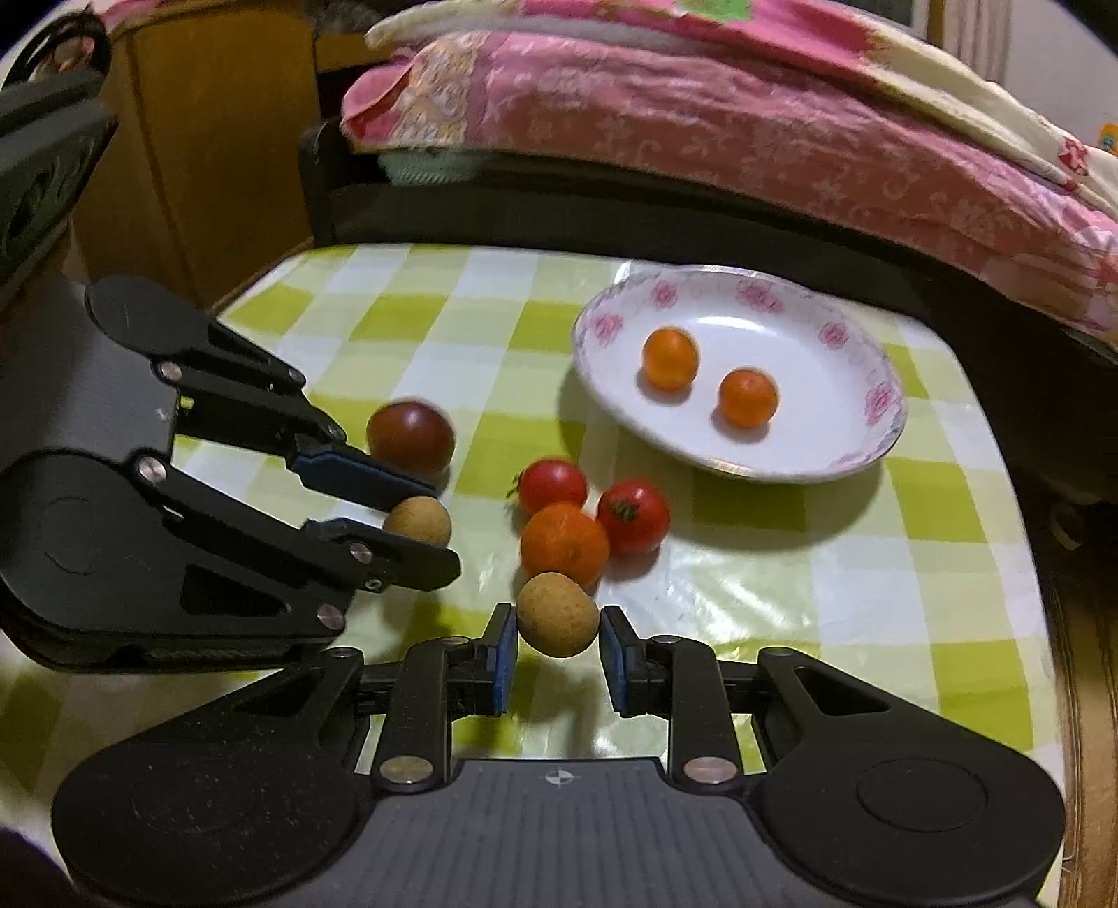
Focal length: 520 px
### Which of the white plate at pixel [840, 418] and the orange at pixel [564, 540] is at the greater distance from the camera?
The white plate.

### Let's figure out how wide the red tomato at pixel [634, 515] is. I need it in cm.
Approx. 2.7 cm.

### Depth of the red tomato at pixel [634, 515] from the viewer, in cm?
Approx. 19.4 cm.

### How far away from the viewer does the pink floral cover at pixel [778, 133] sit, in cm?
Approx. 27.5 cm.

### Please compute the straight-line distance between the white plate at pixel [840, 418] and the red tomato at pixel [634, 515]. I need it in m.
Approx. 0.143 m.

